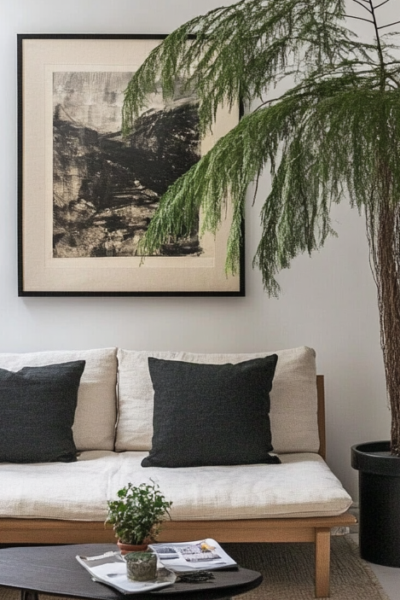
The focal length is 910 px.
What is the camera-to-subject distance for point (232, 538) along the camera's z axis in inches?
128

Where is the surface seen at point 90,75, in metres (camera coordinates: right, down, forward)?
(-0.50, -1.04, 4.14)

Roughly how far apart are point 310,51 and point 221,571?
6.28ft

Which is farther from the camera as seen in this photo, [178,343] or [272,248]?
[178,343]

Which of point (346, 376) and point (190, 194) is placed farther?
point (346, 376)

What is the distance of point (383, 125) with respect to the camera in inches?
116

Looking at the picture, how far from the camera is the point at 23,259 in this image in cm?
416

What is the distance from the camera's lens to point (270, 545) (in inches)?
153

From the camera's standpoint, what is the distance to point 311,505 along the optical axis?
10.5 ft

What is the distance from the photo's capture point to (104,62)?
13.6ft

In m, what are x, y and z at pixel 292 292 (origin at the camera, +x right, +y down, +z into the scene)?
(0.43, -0.04, 4.21)

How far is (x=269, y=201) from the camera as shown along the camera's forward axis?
3.30 metres

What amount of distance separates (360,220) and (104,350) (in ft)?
4.36

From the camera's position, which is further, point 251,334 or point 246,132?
point 251,334

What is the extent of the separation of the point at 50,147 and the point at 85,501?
1727 millimetres

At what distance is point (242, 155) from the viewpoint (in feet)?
10.5

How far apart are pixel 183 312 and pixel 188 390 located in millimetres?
610

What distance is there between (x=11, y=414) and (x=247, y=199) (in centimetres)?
146

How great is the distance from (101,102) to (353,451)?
6.30ft

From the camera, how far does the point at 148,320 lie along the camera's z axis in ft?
13.9

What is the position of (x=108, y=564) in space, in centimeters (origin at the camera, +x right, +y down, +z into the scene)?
(-25, 71, 245)
